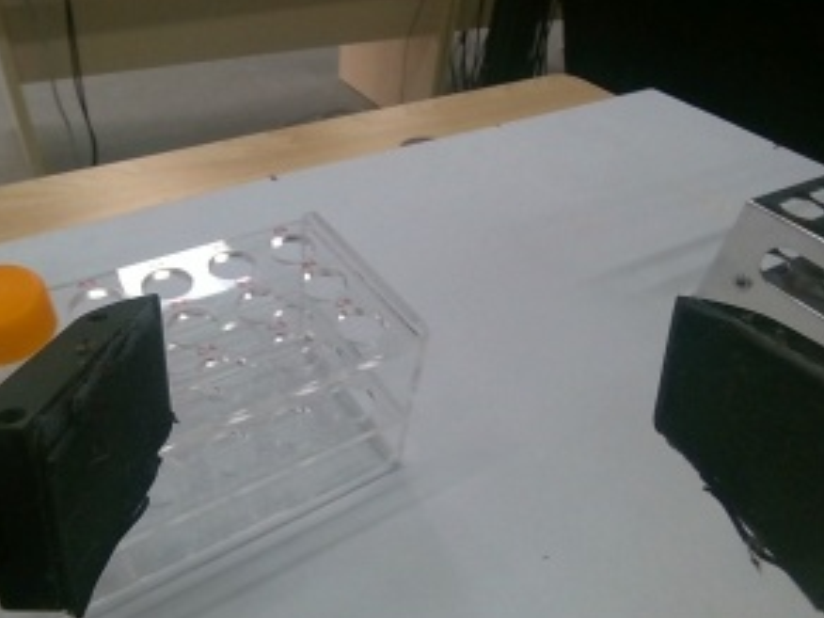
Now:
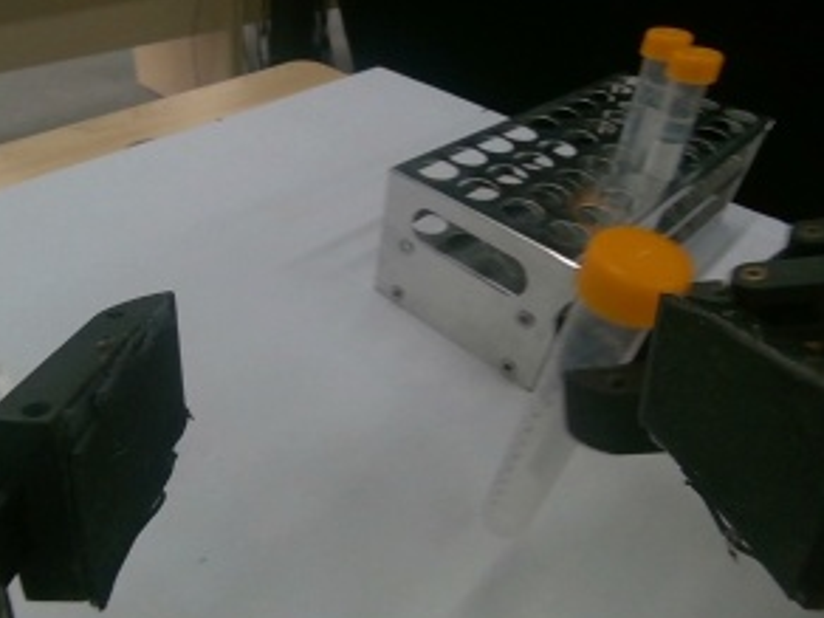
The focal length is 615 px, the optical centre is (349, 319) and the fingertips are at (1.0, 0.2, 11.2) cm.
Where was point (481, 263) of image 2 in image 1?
out of view
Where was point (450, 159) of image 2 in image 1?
[812, 198]
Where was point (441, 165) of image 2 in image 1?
[804, 203]
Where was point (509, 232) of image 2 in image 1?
out of view
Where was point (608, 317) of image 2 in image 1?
out of view
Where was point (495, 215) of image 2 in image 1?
out of view
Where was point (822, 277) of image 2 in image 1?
out of view
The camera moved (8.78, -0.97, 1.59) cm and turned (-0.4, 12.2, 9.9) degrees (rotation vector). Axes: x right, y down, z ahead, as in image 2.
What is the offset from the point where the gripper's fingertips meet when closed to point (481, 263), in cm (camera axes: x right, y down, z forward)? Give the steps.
Match in image 1: out of view, so can't triangulate
Estimated depth: about 29.1 cm
Right of the camera = (x - centre x) * depth / focal length = (481 - 349) * 29.1 / 615 = 6.2 cm
Down from the camera = (y - centre y) * depth / focal length = (263 - 319) * 29.1 / 615 = -2.6 cm
From the fingertips = (right, down, depth) - fingertips = (6.2, -2.6, 29.1) - (1.0, 0.2, 11.2) = (5.2, -2.8, 17.9) cm
Would the fingertips close on that exact spot? no
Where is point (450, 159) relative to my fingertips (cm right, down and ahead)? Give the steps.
Match in image 1: (812, 198)
Lens distortion: small
Corrected for the turn = (812, 198) rotated by (0.4, -12.2, -9.9) degrees = (610, 150)
Parallax in x = 610 - 450 = 160 px
Pixels from centre = 610 - 349 = 261 px
Depth = (focal length * move right - pixels from centre * move ahead) / parallax = (615 * 8.78 - 261 * 1.59) / 160 = (5399.7 - 414.99) / 160 = 4984.71 / 160 = 31.2 cm
Right of the camera = (x - centre x) * depth / focal length = (450 - 349) * 31.2 / 615 = 5.1 cm
Down from the camera = (y - centre y) * depth / focal length = (159 - 319) * 31.2 / 615 = -8.1 cm
From the fingertips = (right, down, depth) - fingertips = (5.1, -8.1, 31.2) - (1.0, 0.2, 11.2) = (4.1, -8.3, 20.0) cm
Would the fingertips close on that exact spot? no
